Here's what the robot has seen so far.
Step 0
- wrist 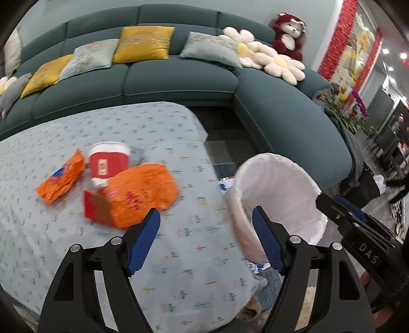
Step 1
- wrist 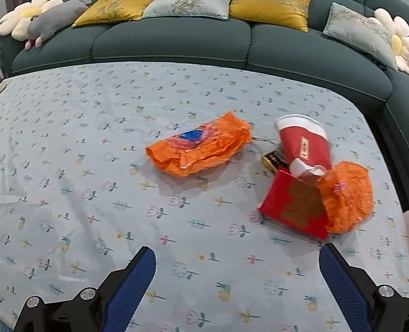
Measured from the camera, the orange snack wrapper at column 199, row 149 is 0.292 m away.
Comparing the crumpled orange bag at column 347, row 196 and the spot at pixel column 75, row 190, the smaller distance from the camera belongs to the crumpled orange bag at column 347, row 196.
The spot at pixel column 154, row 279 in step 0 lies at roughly 0.186 m from the camera.
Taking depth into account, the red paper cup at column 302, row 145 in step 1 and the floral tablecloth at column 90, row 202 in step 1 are 0.276 m apart.
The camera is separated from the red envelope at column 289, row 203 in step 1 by 0.231 m.
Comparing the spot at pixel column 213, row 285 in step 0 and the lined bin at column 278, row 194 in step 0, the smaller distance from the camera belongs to the spot at pixel column 213, row 285 in step 0.
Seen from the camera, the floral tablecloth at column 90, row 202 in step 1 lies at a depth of 0.259 m.
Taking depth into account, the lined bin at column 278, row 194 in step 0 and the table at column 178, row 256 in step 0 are 0.342 m apart.
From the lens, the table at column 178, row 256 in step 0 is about 0.218 m away.
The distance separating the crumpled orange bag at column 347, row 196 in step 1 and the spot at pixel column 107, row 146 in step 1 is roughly 0.329 m.
